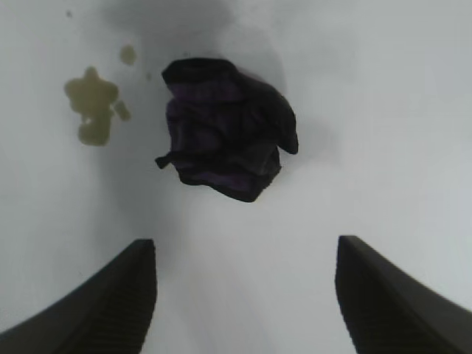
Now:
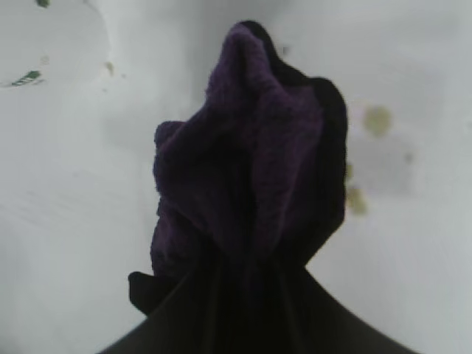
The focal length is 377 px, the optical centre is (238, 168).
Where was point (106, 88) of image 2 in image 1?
out of view
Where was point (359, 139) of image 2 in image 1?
[118, 65]
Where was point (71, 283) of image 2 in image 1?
out of view
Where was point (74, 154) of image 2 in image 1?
out of view
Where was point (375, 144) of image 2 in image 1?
[128, 67]
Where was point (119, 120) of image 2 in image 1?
out of view
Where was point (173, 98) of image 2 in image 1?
out of view
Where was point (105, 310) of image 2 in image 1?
out of view
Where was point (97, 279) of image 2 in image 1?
out of view
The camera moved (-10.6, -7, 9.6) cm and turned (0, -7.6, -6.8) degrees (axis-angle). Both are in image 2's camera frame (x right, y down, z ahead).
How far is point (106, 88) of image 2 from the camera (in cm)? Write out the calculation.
Same point in image 1: out of view, so can't triangulate
Depth by eye ≈ 27.1 cm
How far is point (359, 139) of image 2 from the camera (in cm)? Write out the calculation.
Same point in image 1: (118, 65)
Lens distortion: small
With the camera's turn undone = (118, 65) rotated by (0, 7.6, 6.8) degrees = (183, 58)
Parallax in x = 183 - 359 = -176 px
Pixels from centre = 183 - 238 = -55 px
Depth = (focal length · move right - pixels from centre · move ahead) / parallax = (377 · (-10.6) - (-55) · 9.6) / (-176) = (-3996.2 - (-528)) / (-176) = -3468.2 / (-176) = 19.7 cm
